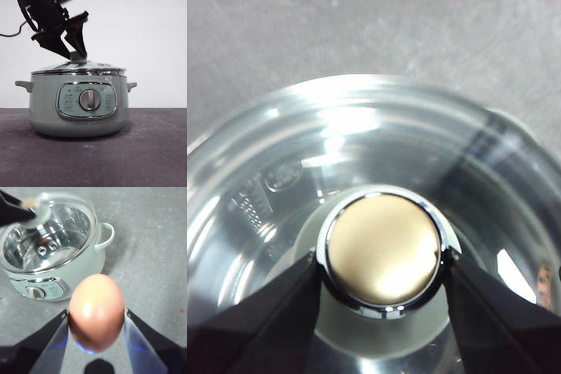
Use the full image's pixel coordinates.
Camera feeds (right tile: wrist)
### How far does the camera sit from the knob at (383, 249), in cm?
Estimated at 11.5 cm.

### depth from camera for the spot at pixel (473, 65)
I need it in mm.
Its depth is about 452 mm.

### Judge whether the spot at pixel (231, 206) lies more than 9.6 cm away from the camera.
yes

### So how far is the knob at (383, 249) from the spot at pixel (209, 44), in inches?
About 17.1 in, straight-line.

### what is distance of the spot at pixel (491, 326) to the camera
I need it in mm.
Somewhere near 85 mm.

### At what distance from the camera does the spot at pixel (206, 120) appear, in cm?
I'd estimate 39.3 cm.

